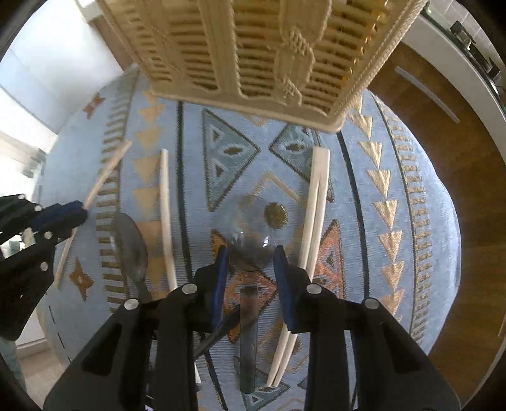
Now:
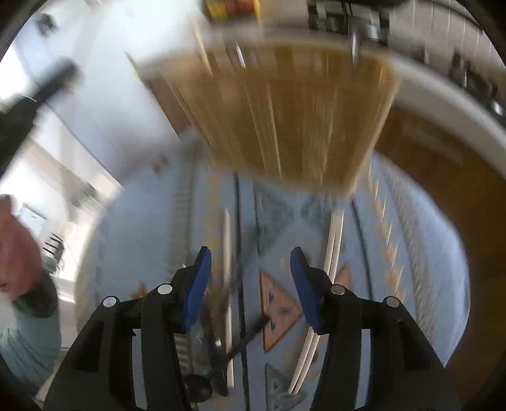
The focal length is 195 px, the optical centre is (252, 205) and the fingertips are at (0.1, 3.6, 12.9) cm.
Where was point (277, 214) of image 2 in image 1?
[235, 152]
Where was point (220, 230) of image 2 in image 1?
[156, 176]
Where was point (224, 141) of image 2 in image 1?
[164, 58]
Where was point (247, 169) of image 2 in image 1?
[195, 94]
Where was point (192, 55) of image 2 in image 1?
out of view
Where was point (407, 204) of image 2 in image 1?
[406, 152]
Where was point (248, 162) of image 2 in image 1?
[196, 85]
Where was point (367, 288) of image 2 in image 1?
[362, 254]
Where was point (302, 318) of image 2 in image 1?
[276, 300]
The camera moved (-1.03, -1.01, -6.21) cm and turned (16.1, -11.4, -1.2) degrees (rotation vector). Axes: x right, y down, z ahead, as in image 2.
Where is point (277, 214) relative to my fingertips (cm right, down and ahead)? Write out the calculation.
In image 1: (235, 152)
Lens distortion: small
Corrected for the turn = (235, 152) rotated by (-16.1, 11.4, 1.2) degrees = (275, 208)
Disparity in y = 208 - 214 = -6 px, too small to triangulate
Depth by eye ≈ 20.9 cm
Right of the camera = (x - centre x) · depth / focal length = (277 - 252) · 20.9 / 195 = 2.7 cm
Down from the camera = (y - centre y) · depth / focal length = (214 - 205) · 20.9 / 195 = 1.0 cm
From the fingertips = (right, down, depth) - fingertips = (2.7, 1.0, 20.9) - (0.1, 3.6, 12.9) = (2.6, -2.6, 8.0) cm
Would the fingertips close on that exact spot? no
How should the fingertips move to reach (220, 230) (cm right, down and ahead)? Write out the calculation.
In image 1: (156, 176)
Lens distortion: too large to triangulate
Depth by eye ≈ 21.4 cm
Right of the camera = (x - centre x) · depth / focal length = (220 - 252) · 21.4 / 195 = -3.5 cm
Down from the camera = (y - centre y) · depth / focal length = (230 - 205) · 21.4 / 195 = 2.7 cm
From the fingertips = (right, down, depth) - fingertips = (-3.5, 2.7, 21.4) - (0.1, 3.6, 12.9) = (-3.6, -0.9, 8.5) cm
Would the fingertips close on that exact spot? no
